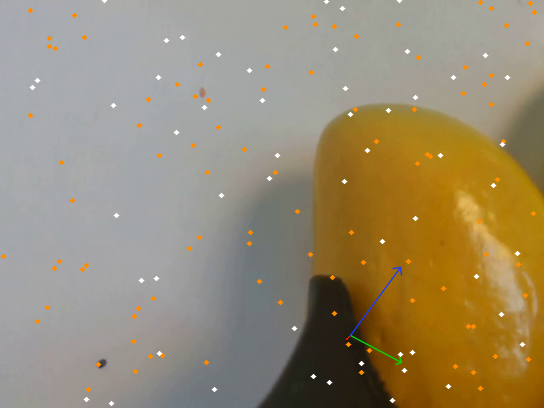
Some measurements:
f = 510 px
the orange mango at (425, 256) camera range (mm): 106
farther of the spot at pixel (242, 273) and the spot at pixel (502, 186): spot at pixel (242, 273)
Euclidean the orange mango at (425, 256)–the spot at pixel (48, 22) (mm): 155
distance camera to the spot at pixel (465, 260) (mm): 104
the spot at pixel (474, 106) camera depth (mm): 163
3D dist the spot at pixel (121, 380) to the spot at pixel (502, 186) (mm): 130
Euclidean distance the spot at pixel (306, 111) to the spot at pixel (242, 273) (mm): 58
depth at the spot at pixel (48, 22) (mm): 184
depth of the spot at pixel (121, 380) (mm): 169
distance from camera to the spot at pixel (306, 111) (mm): 172
